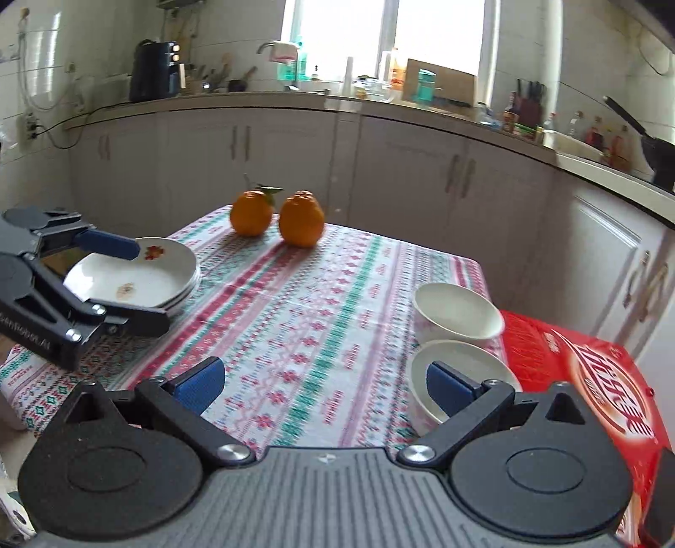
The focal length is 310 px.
bowls pixel: [458, 312]
distance from camera to the oranges located at [301, 221]: 500 mm.
tablecloth (x, y): [304, 329]
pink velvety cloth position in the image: No pink velvety cloth in this image.
